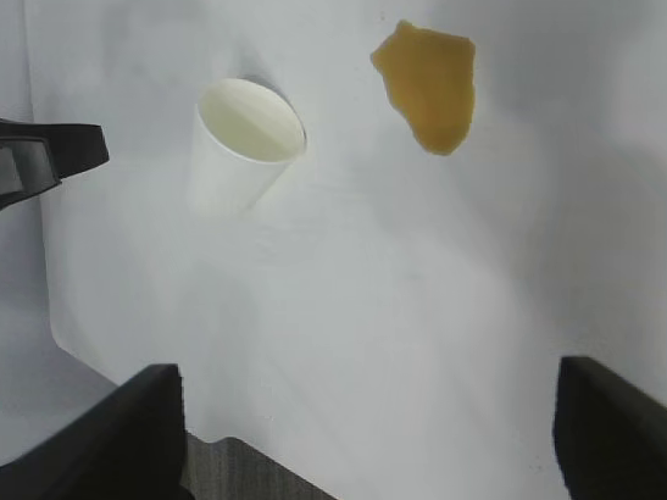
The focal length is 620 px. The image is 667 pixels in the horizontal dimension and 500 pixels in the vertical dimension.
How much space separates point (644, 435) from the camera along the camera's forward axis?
0.287ft

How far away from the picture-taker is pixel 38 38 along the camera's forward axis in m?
0.696

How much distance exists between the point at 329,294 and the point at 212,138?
0.411 ft

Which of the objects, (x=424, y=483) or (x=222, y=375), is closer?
(x=424, y=483)

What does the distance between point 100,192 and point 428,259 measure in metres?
0.400

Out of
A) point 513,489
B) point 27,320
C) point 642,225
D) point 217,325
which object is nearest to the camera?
point 642,225

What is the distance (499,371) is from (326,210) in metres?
0.152

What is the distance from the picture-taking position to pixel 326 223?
16.13 inches

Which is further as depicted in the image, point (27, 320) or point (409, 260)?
point (27, 320)

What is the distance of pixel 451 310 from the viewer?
346mm

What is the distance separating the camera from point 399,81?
35.9 cm

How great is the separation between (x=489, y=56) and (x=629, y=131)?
82mm

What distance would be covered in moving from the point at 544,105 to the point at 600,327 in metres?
0.109

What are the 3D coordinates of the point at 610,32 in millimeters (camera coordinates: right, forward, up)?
(123, 276, 97)

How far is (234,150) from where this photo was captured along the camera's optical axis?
1.203 feet

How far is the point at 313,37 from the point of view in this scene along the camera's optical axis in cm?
40.4

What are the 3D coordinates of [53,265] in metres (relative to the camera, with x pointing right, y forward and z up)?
(-0.319, 0.732, -0.017)

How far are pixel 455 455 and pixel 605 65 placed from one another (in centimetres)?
21.9

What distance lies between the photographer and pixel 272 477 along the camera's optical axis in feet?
5.575

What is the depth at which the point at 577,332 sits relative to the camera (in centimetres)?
29.7

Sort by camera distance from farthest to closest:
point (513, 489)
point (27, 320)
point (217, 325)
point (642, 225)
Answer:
point (27, 320)
point (217, 325)
point (513, 489)
point (642, 225)

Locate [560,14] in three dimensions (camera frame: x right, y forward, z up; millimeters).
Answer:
(106, 291, 111)
